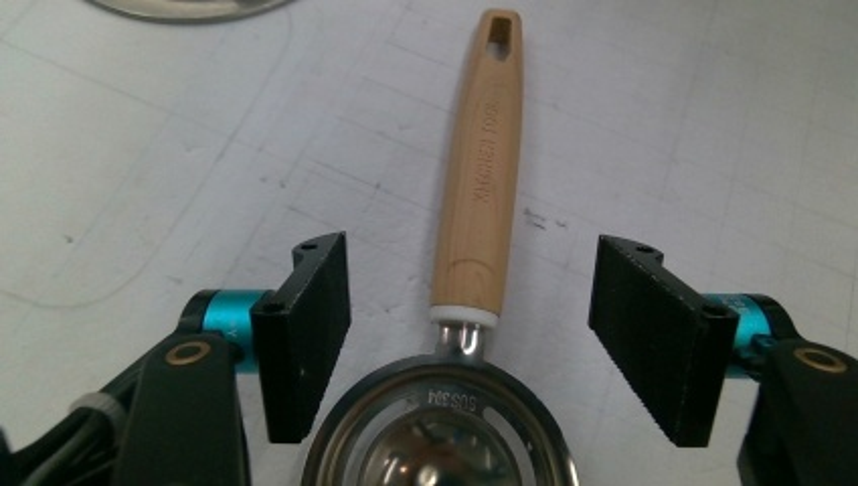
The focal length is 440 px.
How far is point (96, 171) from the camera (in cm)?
15.1
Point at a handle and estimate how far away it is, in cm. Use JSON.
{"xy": [472, 256], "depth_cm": 12.9}
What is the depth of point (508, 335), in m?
0.14
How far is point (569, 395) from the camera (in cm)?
13.6
